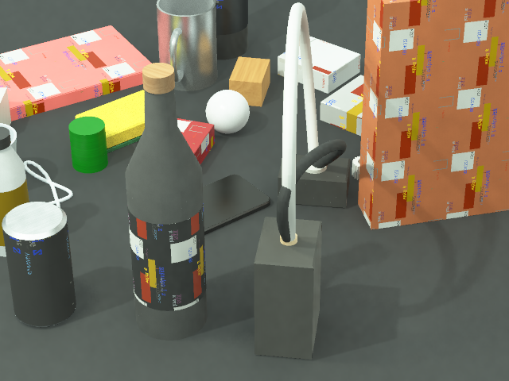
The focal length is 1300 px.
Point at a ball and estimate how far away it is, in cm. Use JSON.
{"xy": [227, 111], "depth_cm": 165.7}
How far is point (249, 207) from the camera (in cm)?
154.3
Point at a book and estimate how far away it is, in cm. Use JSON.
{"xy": [69, 71], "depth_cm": 179.6}
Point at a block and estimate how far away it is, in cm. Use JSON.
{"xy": [251, 79], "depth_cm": 173.8}
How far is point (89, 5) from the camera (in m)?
2.00
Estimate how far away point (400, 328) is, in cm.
137.3
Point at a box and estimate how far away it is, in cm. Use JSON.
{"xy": [327, 65], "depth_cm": 178.3}
